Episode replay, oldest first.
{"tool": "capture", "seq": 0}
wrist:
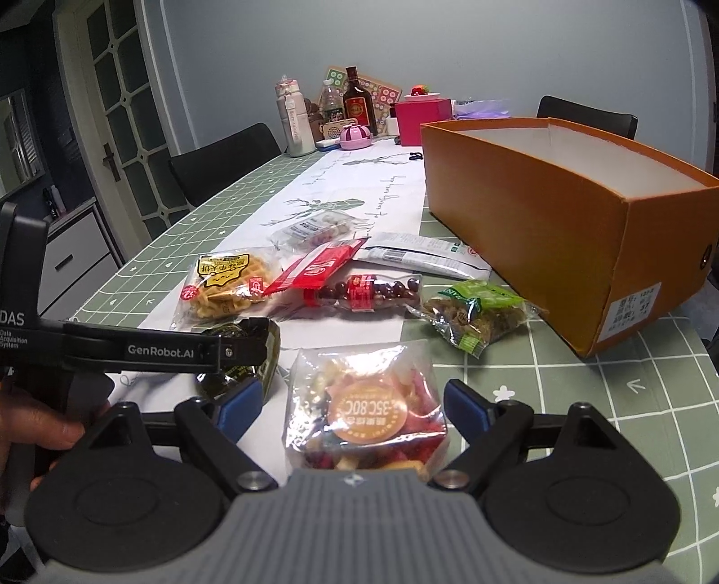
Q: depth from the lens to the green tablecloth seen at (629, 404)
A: about 156mm
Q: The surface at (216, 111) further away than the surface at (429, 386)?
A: yes
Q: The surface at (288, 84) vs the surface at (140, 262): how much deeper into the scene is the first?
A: about 302mm
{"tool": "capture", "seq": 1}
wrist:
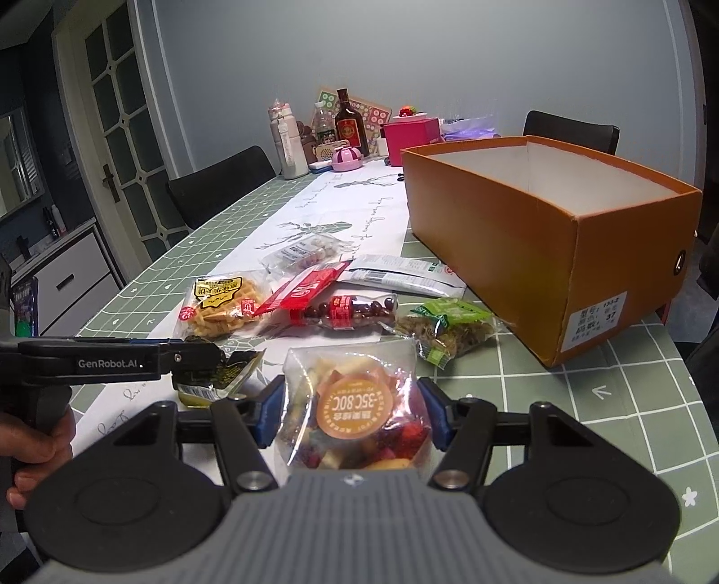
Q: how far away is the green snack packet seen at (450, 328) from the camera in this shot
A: about 244mm
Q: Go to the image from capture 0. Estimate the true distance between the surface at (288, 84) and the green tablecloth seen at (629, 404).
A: about 1024mm
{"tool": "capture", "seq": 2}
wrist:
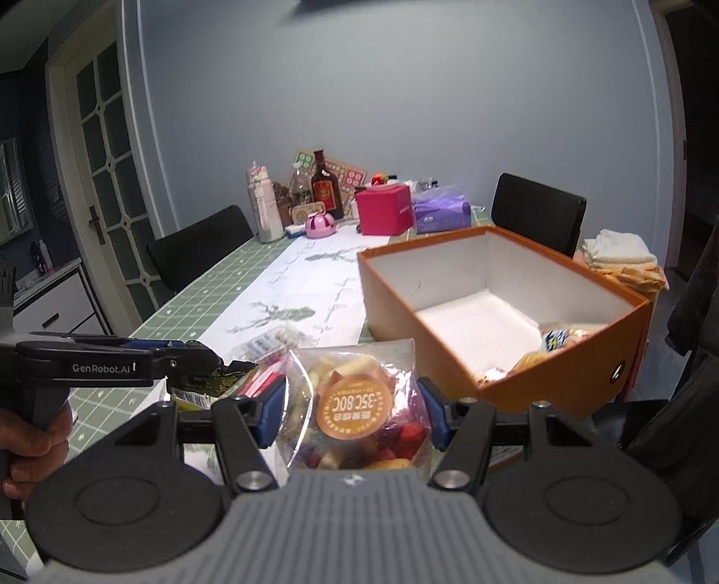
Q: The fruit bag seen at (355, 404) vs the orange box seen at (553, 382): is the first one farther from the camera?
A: no
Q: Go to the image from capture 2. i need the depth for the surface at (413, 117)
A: about 998mm
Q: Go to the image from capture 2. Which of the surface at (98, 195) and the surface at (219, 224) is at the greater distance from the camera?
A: the surface at (98, 195)
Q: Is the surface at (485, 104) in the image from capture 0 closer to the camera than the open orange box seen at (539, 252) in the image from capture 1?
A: no
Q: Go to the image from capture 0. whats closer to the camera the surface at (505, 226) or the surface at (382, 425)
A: the surface at (382, 425)
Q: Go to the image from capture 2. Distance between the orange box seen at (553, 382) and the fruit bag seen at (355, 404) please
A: about 180mm
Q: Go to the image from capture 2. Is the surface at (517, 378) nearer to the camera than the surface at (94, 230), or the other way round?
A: the surface at (517, 378)
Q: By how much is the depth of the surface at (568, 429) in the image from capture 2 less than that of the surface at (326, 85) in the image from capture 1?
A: 934mm
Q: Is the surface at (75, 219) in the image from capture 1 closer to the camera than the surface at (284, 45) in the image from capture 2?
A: no
